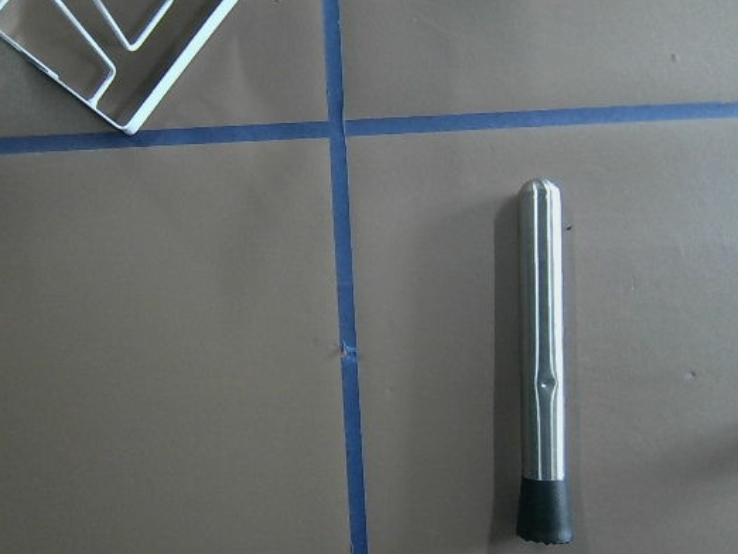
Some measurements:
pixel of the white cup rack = (x=113, y=34)
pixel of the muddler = (x=539, y=359)
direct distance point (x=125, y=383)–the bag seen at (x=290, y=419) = No bag in view
